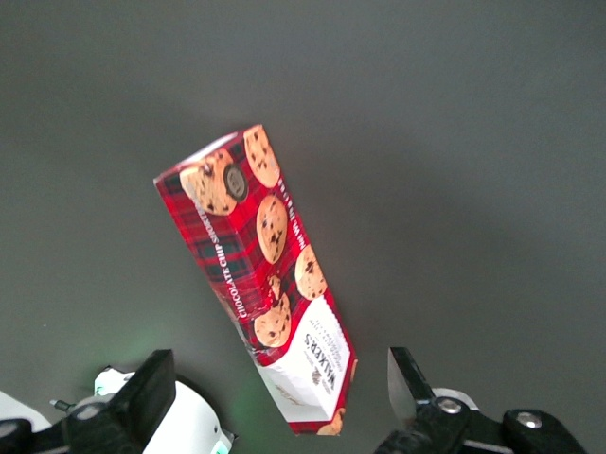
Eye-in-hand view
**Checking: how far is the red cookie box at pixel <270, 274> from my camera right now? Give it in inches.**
9.9 inches.

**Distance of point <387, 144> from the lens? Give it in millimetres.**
257 millimetres.

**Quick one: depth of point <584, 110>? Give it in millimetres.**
223 millimetres.

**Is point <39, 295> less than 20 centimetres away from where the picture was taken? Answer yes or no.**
No.

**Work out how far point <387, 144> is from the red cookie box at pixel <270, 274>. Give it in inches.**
4.8 inches.

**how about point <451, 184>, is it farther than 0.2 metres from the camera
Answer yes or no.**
Yes.

